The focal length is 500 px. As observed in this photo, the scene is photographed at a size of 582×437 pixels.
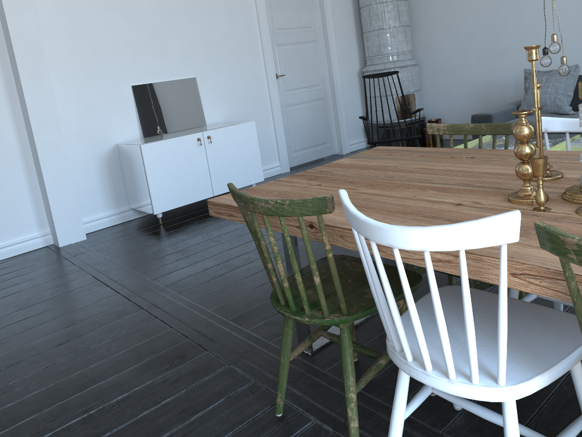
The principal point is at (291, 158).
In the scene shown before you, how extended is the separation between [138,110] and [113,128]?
28 centimetres

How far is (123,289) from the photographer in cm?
306

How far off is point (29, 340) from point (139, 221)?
2.11 m

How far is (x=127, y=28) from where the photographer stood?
184 inches

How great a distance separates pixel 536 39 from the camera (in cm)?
543

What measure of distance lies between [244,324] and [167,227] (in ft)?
6.81

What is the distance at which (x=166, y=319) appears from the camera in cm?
257

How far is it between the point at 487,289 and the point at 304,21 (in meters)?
4.46

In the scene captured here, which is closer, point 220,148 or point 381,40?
point 220,148

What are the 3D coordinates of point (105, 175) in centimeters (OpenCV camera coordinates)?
(-170, 15, 459)

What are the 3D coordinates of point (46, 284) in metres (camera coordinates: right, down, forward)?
(-1.63, 0.84, 3.35)

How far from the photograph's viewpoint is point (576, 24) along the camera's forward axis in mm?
5100

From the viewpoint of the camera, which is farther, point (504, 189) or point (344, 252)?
point (344, 252)

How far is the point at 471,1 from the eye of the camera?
588 centimetres

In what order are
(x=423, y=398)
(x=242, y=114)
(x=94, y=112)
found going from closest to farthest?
(x=423, y=398), (x=94, y=112), (x=242, y=114)

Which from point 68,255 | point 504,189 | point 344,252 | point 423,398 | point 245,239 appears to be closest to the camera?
point 423,398

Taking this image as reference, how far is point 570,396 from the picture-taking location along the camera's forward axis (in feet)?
5.29

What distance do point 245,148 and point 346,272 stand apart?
3253 mm

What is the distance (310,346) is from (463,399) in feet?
2.62

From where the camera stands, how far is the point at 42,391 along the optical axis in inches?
82.1

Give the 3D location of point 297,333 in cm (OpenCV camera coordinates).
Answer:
(3, 73, 210)

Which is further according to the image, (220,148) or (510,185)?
(220,148)

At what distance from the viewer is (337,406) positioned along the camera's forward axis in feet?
5.64
